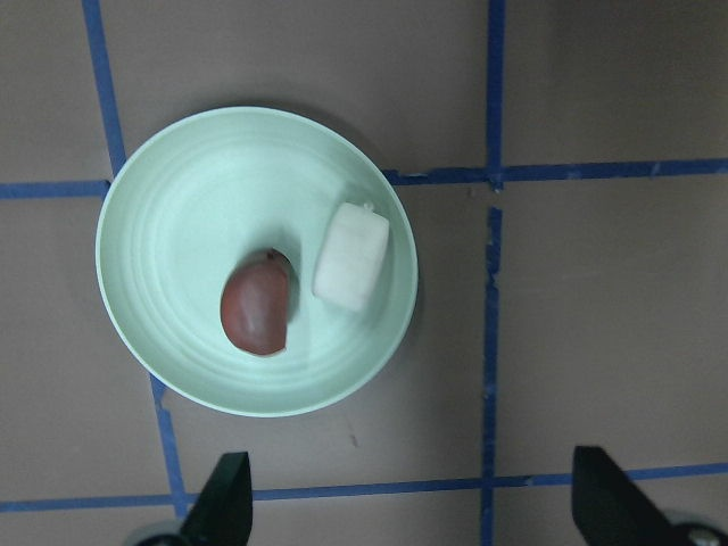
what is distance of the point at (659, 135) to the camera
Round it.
33cm

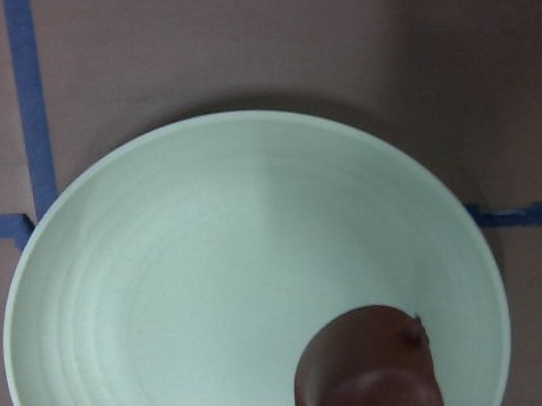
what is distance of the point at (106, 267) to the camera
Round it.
26cm

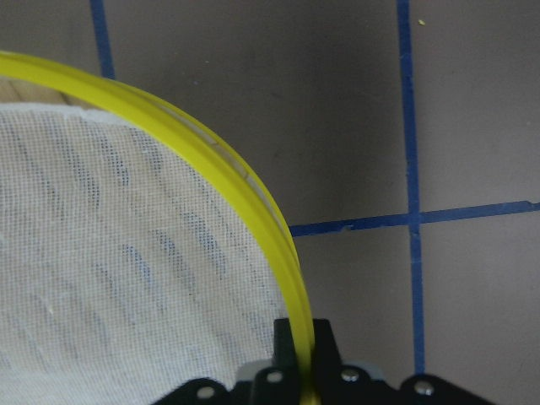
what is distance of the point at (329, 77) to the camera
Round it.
31cm

